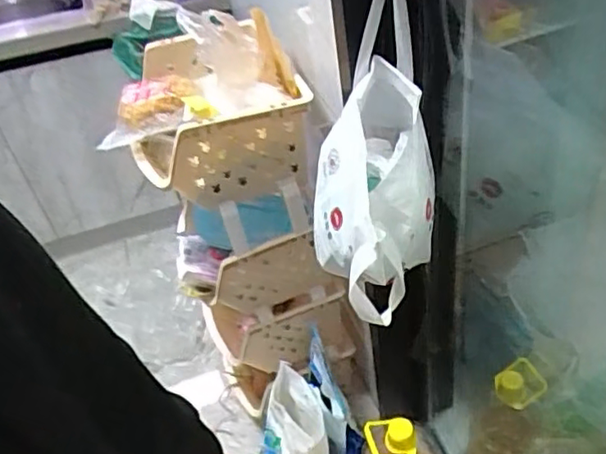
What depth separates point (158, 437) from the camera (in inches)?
13.35

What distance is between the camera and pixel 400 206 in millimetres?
802

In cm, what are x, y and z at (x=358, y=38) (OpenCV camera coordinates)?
(8.1, -27.0, 87.7)

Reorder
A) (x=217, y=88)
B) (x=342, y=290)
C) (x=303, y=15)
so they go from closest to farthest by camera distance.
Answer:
(x=217, y=88), (x=303, y=15), (x=342, y=290)

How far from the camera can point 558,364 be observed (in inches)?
51.43

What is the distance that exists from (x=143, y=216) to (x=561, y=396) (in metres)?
1.44

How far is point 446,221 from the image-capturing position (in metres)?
1.00

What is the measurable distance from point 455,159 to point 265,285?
533mm

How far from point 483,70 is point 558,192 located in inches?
8.21

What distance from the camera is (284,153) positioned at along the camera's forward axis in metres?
1.09

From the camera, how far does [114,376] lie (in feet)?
1.05

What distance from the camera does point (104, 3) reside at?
5.447 feet

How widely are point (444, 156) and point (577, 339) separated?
96.6 centimetres

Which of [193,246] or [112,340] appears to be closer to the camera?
[112,340]

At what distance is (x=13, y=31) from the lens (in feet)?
5.84

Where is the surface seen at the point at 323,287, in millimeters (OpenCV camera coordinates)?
(46, 128, 1321)

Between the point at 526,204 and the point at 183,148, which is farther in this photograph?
the point at 183,148

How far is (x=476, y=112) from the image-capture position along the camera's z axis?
0.88 meters

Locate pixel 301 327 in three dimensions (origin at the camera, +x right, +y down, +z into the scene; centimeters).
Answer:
(-0.1, 23.1, 143.8)

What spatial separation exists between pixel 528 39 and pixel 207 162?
2.015 ft

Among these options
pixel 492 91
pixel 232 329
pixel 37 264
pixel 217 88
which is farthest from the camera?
pixel 232 329

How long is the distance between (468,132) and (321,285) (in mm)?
546

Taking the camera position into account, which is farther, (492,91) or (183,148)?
(183,148)
